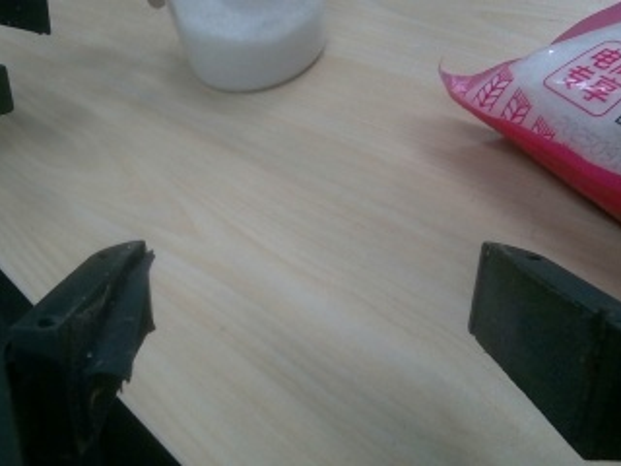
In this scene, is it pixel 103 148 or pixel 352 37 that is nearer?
pixel 103 148

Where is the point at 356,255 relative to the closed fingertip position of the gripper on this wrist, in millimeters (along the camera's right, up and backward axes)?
(18, 0, -44)

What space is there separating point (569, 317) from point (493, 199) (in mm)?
96

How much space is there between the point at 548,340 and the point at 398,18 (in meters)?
0.211

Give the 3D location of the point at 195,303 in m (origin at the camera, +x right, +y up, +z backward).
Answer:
(-0.043, -0.026, -0.153)

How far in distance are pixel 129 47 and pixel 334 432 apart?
0.853 ft

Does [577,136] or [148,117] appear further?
[148,117]

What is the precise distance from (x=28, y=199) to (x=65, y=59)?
0.128m

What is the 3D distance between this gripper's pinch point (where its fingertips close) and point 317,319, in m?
0.038

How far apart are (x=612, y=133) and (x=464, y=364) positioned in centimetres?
8.0

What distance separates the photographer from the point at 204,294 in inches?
6.09

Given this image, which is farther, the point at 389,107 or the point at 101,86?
the point at 101,86

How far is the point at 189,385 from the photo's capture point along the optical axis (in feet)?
0.446

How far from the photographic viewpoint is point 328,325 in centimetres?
14.3

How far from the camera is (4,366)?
0.056 metres

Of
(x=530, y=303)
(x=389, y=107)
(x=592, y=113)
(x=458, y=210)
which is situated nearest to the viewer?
(x=530, y=303)

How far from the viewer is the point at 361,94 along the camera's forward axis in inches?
8.11

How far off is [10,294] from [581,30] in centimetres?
32.2

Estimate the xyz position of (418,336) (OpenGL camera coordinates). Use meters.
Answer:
(0.034, -0.033, -0.137)

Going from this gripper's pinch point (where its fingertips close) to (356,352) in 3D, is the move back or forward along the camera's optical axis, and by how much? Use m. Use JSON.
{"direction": "forward", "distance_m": 0.024}

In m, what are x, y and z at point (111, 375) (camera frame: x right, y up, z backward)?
(-0.032, -0.023, -0.064)

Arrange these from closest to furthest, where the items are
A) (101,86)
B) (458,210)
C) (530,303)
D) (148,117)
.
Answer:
(530,303), (458,210), (148,117), (101,86)

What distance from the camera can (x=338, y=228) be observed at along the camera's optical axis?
164 millimetres

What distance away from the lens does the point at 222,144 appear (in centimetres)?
20.0

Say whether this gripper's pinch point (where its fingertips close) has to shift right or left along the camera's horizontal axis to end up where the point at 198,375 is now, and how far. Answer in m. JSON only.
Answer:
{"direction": "left", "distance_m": 0.035}

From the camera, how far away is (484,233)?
155 millimetres

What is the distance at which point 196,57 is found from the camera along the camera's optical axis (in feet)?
0.692
